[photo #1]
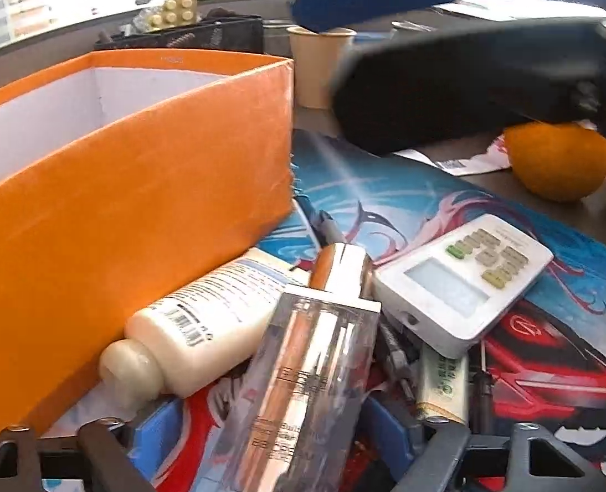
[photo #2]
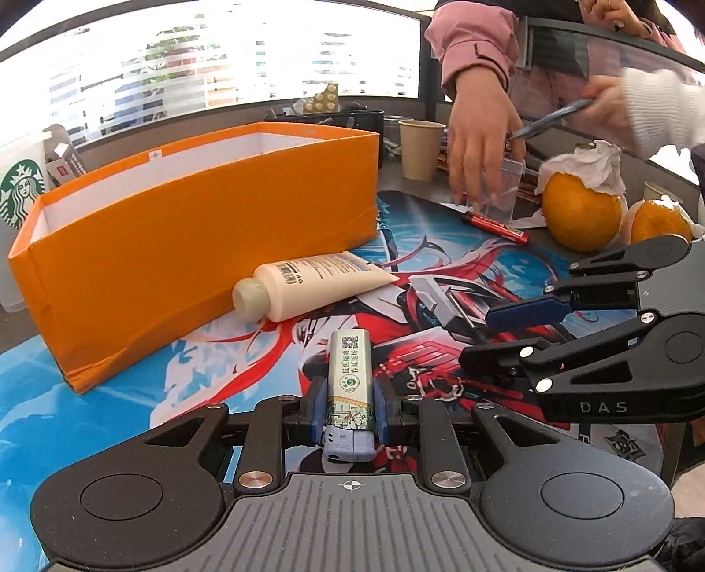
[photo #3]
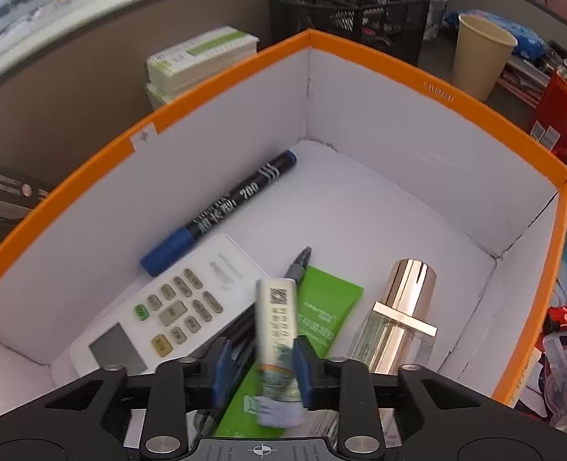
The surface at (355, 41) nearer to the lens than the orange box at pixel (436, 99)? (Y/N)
N.
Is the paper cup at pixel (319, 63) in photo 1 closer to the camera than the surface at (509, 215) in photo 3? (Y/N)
N.
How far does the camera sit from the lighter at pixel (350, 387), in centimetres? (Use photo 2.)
About 12.7 centimeters.
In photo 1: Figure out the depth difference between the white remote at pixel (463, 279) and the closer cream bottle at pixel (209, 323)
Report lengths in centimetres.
About 4.6 centimeters.
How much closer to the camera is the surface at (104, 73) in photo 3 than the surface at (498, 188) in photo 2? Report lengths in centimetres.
7.2 centimeters.
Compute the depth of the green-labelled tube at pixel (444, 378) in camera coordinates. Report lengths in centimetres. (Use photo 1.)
About 16.8 centimeters.
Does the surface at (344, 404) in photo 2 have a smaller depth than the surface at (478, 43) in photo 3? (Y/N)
Y.
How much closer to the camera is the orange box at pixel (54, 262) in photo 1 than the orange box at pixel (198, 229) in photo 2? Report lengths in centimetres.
5.9 centimeters.
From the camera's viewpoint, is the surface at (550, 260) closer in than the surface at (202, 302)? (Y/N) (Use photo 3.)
Y.
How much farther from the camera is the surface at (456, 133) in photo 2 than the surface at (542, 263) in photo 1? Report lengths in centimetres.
10.4 centimeters.
